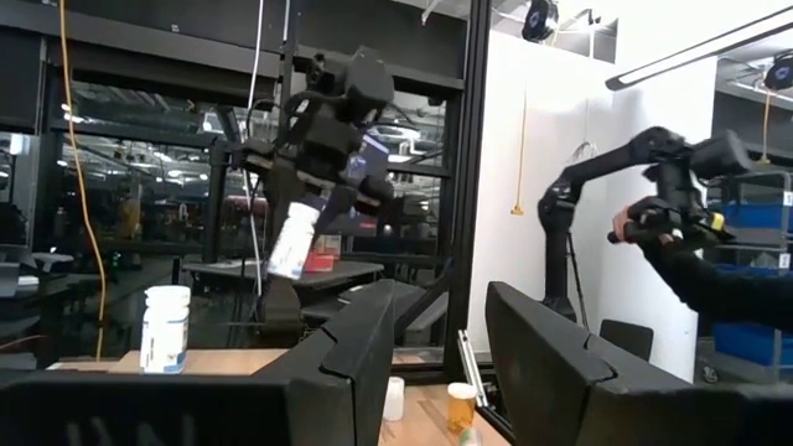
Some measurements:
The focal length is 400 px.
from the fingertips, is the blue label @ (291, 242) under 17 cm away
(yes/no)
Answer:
No
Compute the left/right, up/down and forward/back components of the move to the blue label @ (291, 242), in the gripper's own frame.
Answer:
13.2 cm left, 11.3 cm down, 31.8 cm forward
